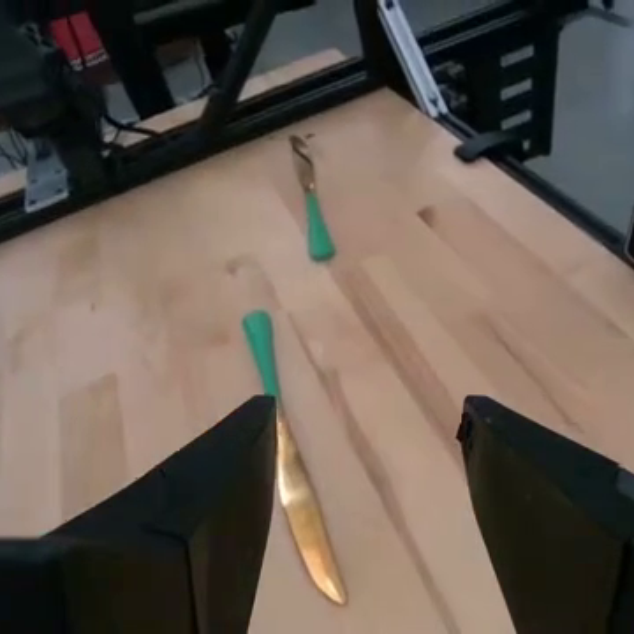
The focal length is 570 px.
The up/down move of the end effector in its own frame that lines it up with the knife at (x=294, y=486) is 15.2cm down.
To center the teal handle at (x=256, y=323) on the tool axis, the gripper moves 6.5cm left and 9.5cm down.
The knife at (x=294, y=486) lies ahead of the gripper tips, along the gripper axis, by 19.0cm.
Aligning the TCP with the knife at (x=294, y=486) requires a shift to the left.
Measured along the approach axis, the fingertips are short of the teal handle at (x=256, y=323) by 32.0cm.
